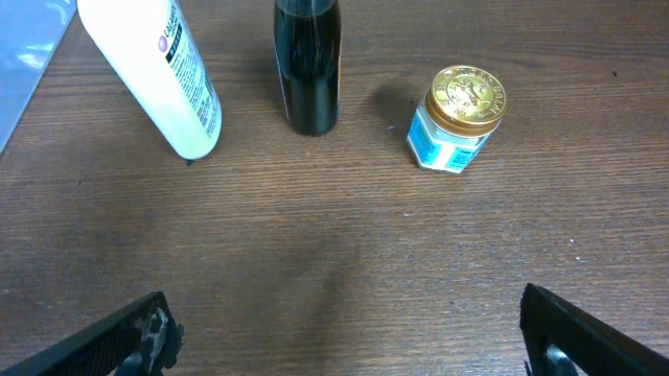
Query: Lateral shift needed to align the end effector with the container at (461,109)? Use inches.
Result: 2.4 inches to the right
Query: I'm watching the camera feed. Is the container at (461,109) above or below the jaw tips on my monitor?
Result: above
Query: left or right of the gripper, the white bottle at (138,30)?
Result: left
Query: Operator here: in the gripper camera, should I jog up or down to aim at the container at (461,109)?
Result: up
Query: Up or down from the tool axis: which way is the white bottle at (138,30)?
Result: up
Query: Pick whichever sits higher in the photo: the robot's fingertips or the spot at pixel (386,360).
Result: the robot's fingertips
